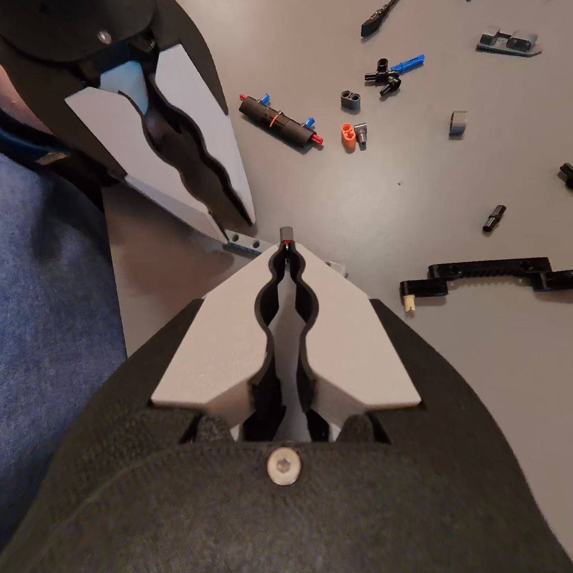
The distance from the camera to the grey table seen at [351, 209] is 18.0 cm.
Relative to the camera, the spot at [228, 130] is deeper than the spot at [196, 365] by 8.8 cm.
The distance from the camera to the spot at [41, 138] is 21.1 cm.
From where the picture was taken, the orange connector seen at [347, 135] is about 18.6 cm away.
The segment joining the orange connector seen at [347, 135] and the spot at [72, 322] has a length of 22.2 cm.
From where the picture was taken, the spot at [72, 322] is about 18.6 cm away.
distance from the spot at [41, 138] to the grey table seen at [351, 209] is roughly 24.2 cm
